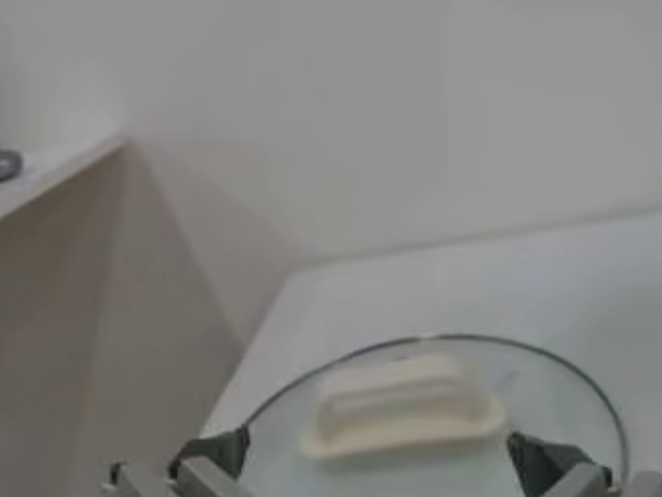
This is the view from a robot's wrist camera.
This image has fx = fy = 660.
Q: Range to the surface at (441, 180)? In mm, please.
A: 727
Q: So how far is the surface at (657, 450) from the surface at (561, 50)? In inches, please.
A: 16.4
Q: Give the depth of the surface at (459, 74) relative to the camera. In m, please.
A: 0.683
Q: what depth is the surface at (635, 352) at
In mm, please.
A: 475
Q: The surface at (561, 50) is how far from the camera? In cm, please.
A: 65.3
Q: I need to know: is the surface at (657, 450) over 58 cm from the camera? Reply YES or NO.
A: NO
